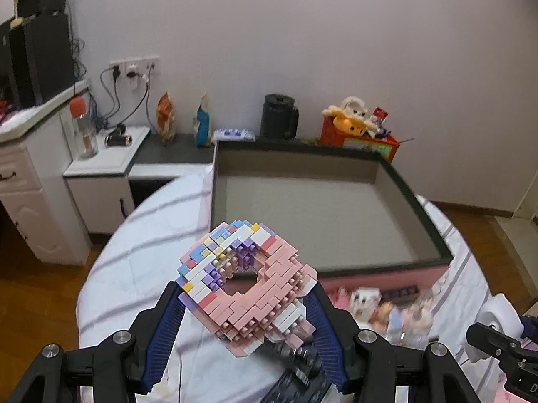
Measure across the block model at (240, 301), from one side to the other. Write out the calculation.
True size ≈ 5.0 cm
Opposite edges: (211, 331), (294, 248)
Size in the image = sqrt((294 - 211)^2 + (331 - 248)^2) = 117 px
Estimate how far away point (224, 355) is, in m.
0.204
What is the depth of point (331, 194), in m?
0.376
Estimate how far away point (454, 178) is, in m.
1.366
